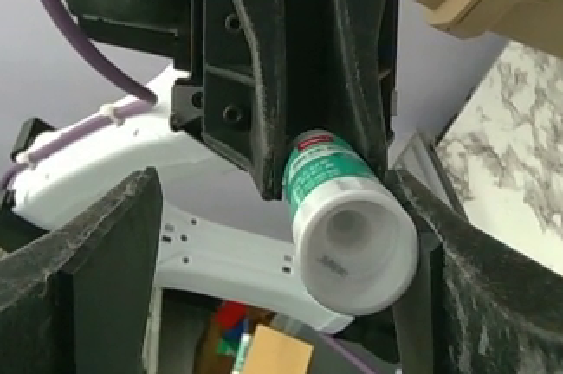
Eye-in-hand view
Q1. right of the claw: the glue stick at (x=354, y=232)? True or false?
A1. true

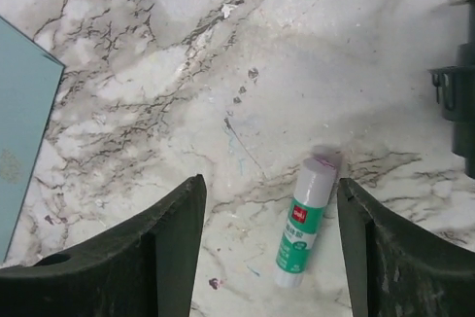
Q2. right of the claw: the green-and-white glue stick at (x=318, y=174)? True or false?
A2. true

